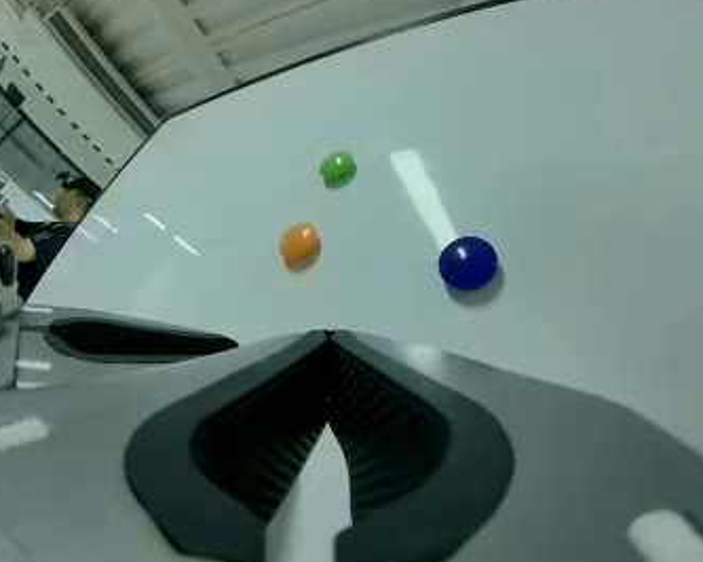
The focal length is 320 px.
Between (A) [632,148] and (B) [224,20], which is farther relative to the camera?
(B) [224,20]

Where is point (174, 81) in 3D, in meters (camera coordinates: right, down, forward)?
(-1.383, -1.444, 1.910)

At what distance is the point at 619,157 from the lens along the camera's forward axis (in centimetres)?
15.4

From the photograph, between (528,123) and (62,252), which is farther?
(62,252)

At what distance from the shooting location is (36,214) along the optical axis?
12.876 ft

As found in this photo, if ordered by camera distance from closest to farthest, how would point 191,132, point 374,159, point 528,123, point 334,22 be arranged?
point 528,123 < point 374,159 < point 191,132 < point 334,22

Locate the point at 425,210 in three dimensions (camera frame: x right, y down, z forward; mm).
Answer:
(49, -45, 205)

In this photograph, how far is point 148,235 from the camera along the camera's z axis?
36.0 centimetres

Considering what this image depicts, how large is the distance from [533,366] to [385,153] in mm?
185

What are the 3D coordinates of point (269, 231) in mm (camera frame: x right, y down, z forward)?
(-69, -40, 264)

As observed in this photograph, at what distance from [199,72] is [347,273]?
211.0 centimetres

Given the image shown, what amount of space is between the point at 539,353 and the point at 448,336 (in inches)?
1.73

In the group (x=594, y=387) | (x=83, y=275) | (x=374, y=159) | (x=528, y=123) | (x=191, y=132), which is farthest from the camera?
(x=191, y=132)

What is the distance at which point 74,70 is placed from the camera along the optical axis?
155.5 cm

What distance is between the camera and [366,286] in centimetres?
20.0

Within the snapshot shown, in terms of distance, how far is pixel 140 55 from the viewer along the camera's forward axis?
5.662 feet

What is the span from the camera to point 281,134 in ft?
1.112

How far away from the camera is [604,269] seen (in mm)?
141

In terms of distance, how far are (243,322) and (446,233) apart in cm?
15.0

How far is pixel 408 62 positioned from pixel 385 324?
0.955 feet

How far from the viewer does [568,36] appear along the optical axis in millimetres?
208

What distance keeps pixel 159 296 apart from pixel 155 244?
9.2cm
